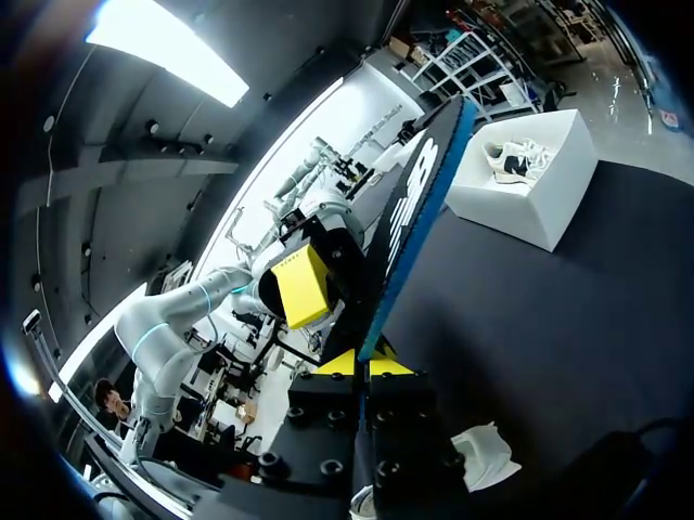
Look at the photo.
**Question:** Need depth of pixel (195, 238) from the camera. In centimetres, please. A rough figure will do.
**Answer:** 424 centimetres

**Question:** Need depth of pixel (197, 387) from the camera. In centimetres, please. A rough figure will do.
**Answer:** 333 centimetres

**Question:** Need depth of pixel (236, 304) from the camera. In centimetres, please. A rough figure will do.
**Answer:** 58 centimetres

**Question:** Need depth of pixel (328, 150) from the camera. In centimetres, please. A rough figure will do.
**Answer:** 137 centimetres

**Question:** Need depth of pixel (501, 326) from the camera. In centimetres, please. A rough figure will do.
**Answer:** 33 centimetres

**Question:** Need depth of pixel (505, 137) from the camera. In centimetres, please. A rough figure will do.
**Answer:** 49 centimetres

